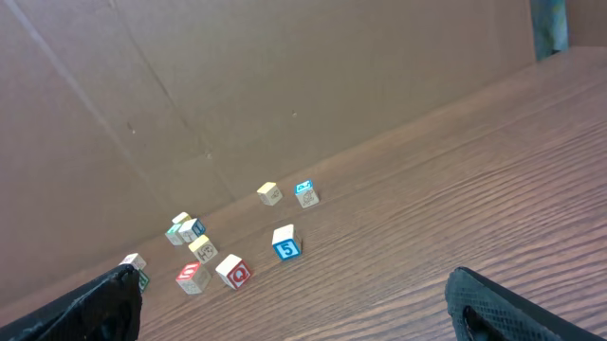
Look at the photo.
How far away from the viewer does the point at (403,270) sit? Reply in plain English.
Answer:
In camera coordinates, the point at (403,270) has a depth of 0.311 m.
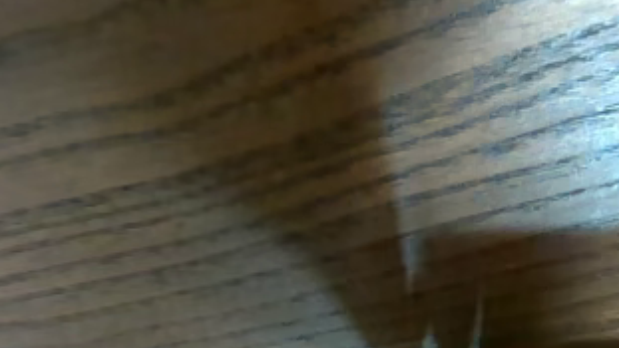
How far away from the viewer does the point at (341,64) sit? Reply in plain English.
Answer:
In camera coordinates, the point at (341,64) has a depth of 0.070 m.
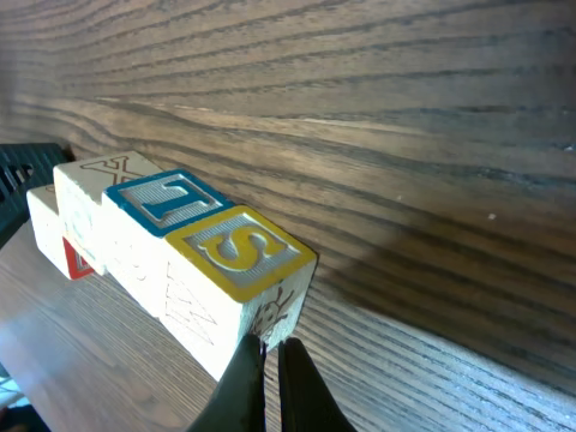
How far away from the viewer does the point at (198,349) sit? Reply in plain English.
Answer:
In camera coordinates, the point at (198,349) has a depth of 0.104 m.
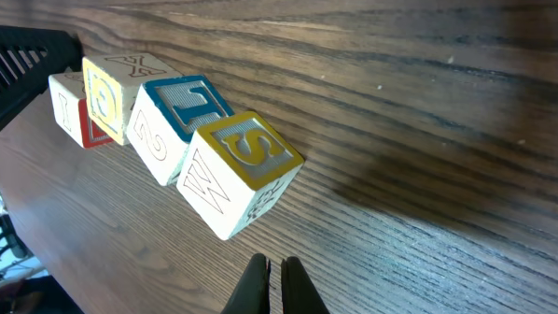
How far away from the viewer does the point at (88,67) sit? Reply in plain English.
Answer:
In camera coordinates, the point at (88,67) has a depth of 0.129 m.
